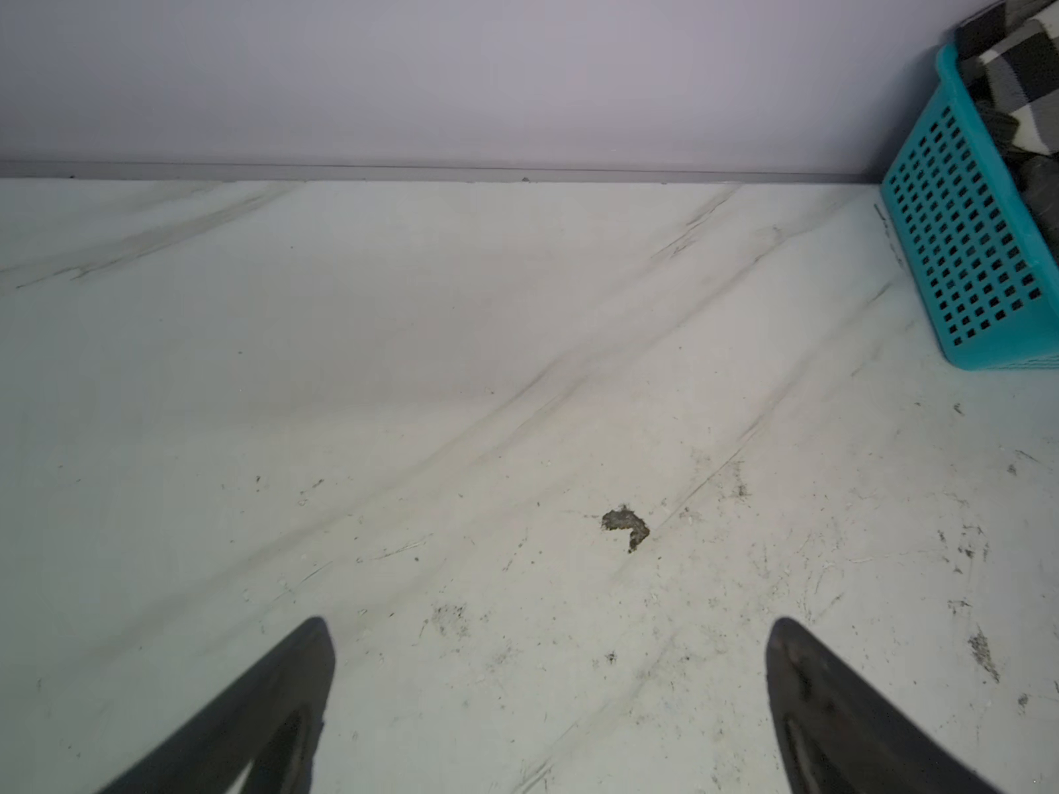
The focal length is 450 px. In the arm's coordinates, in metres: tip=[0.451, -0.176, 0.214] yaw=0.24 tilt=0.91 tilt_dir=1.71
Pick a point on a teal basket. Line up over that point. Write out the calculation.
Teal basket: pixel (1009, 321)
Where the gripper would land: (508, 628)
Error right in the picture ≈ 0.351 m
Error up in the picture ≈ 0.185 m
Picture right, in the arm's axes = (cos(yaw), sin(yaw)) = (cos(0.24), sin(0.24)) = (0.971, 0.238)
Picture up, in the arm's axes = (-sin(yaw), cos(yaw)) = (-0.238, 0.971)
Move = error right · picture right + error up · picture up = 0.351 · (0.971, 0.238) + 0.185 · (-0.238, 0.971) = (0.297, 0.263) m
Goal = tip + move = (0.451, -0.176) + (0.297, 0.263) = (0.748, 0.087) m
Length of the move = √(0.297² + 0.263²) = 0.397 m
Lined up already (within 0.02 m)? 0.397 ≥ 0.02, so no
